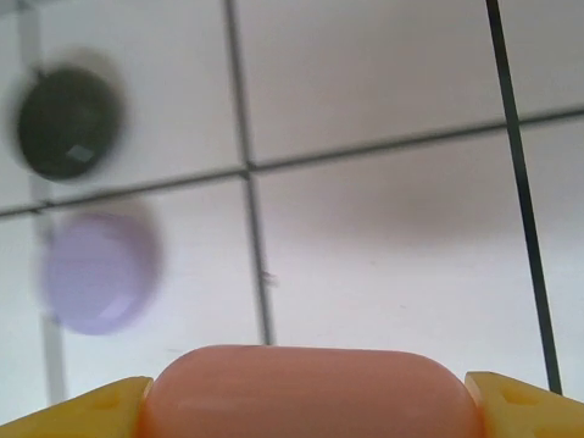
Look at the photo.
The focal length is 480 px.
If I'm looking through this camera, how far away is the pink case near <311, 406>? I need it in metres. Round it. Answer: roughly 0.07 metres
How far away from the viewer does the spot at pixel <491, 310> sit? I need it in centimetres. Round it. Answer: roughly 17 centimetres
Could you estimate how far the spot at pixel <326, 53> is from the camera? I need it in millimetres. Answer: roughly 188 millimetres
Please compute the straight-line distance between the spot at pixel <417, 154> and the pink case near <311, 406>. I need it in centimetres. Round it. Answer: roughly 12 centimetres
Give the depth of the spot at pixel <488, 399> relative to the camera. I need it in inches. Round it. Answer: roughly 3 inches
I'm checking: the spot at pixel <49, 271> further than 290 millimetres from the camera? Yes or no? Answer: no
